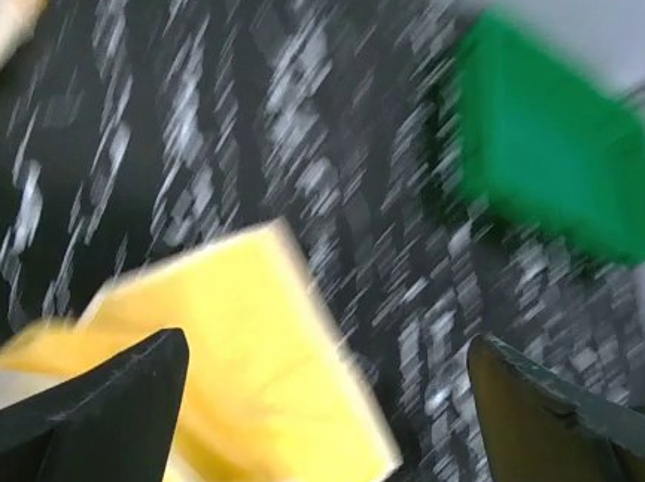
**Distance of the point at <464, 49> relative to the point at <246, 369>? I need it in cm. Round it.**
49cm

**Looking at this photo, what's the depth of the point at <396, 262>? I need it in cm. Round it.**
57cm

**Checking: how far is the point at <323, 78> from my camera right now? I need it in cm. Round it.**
58cm

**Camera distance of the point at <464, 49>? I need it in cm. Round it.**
72cm

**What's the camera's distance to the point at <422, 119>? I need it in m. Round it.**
0.65m

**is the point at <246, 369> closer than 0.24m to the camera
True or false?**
False

